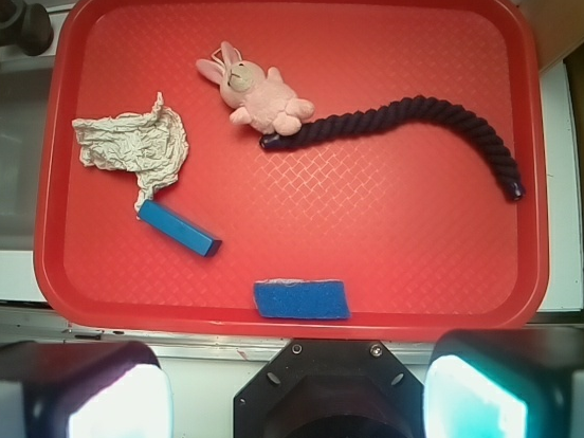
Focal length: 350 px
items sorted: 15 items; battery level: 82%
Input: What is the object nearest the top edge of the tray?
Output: It is a pink toy rabbit.
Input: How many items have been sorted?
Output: 15 items
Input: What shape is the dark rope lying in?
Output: It lies in a long curve that bends downward at its right end.
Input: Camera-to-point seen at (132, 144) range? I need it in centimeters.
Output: 26.9
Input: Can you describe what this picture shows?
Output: A red tray seen from above holds a pink toy rabbit, a dark twisted rope, a crumpled pale sheet and two blue items, with parts of a gripper at the bottom of the view.
